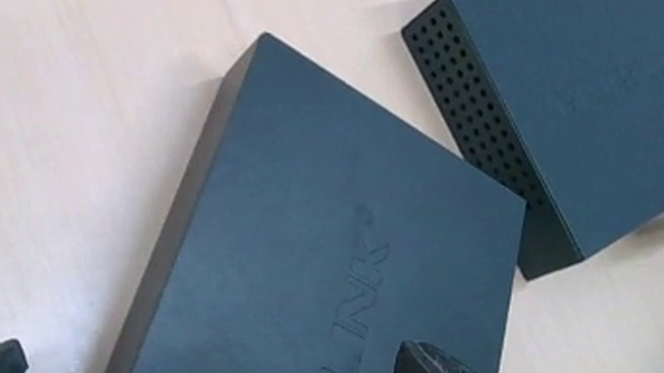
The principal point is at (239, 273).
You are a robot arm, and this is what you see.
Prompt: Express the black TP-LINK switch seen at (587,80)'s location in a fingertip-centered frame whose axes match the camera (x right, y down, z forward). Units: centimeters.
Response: (13.2, -8.6, 12.2)

